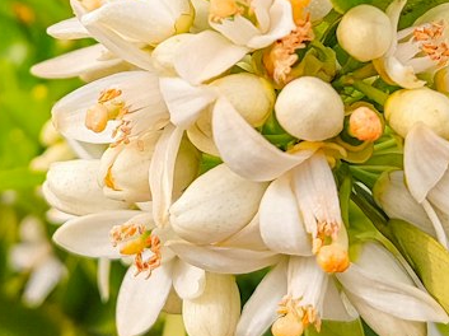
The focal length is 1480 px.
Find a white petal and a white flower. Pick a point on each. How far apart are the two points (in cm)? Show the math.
White petal: pixel (249, 147), depth ≈ 20.4 cm
White flower: pixel (341, 299), depth ≈ 21.5 cm
Difference across the image ≈ 2.8 cm
Depth difference = 21.5 - 20.4 = 1.1 cm
Straight-line distance = √(difference across the image² + depth difference²) = √(2.8² + 1.1²) = 3.0 cm
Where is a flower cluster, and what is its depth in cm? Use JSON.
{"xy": [270, 125], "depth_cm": 22.4}
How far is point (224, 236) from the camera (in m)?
0.210
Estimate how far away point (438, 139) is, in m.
0.204
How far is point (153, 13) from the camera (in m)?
0.216
